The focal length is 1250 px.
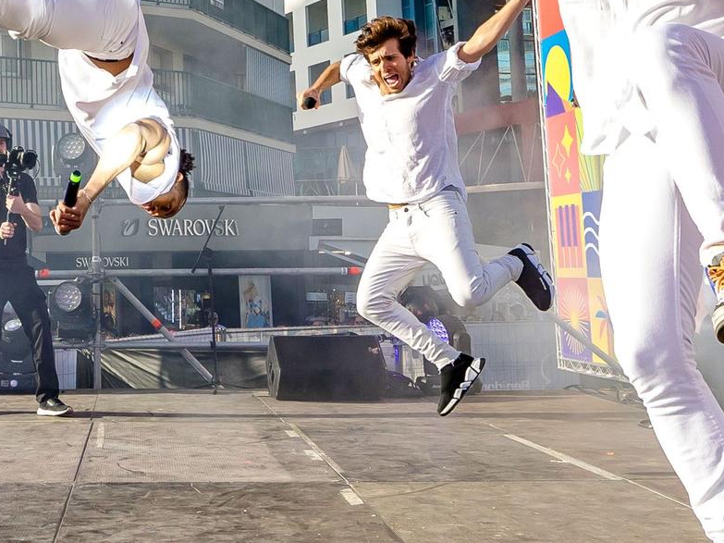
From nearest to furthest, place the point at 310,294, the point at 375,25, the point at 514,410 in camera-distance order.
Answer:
the point at 375,25, the point at 514,410, the point at 310,294

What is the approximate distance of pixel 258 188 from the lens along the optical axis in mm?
31868

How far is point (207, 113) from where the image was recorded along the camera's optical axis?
2975 centimetres

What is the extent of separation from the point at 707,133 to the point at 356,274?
17.7 metres

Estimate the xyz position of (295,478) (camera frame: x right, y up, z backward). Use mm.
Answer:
(-312, -1005, -6239)

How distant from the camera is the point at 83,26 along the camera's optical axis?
208 inches

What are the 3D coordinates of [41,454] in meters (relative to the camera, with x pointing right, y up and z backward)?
(-1.72, -0.98, -7.08)

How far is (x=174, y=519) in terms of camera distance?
5188 millimetres

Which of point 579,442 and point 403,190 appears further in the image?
point 579,442

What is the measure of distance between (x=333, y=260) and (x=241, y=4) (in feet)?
36.2

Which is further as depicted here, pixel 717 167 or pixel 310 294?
pixel 310 294

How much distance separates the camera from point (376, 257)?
6498 millimetres

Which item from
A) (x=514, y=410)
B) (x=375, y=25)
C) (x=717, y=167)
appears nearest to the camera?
(x=717, y=167)

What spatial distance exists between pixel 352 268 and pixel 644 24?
12.9 metres

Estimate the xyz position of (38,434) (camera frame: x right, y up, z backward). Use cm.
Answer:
(-197, -99, -806)

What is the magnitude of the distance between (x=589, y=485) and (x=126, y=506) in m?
2.21

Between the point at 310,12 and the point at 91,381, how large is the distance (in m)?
35.1

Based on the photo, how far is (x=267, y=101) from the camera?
35735 millimetres

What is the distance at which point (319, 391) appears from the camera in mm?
11419

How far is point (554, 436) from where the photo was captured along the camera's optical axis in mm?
8471

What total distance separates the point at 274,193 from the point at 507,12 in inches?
1095

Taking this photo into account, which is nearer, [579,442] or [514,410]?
[579,442]

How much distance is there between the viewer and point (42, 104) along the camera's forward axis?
1029 inches
